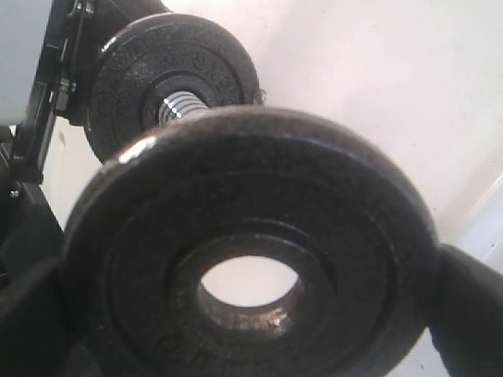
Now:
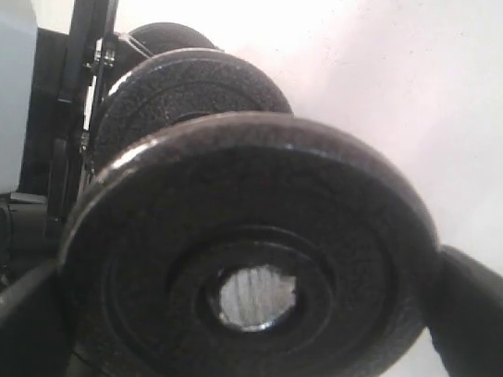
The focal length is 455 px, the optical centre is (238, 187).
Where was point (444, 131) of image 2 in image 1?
[360, 113]
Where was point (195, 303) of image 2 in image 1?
moved
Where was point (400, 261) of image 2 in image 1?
moved
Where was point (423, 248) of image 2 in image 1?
on the gripper
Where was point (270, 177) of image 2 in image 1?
moved
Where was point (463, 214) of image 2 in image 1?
hidden
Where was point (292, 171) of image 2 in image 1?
moved
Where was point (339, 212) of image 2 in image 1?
moved
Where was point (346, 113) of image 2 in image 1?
[282, 92]
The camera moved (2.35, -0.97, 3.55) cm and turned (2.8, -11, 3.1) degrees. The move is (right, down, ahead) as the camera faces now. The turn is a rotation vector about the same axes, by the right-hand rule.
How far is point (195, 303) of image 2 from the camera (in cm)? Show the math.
In image 1: it moved, so can't triangulate
Depth: about 9.8 cm
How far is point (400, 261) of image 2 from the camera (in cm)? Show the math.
In image 1: it moved, so can't triangulate
Depth: about 9.5 cm
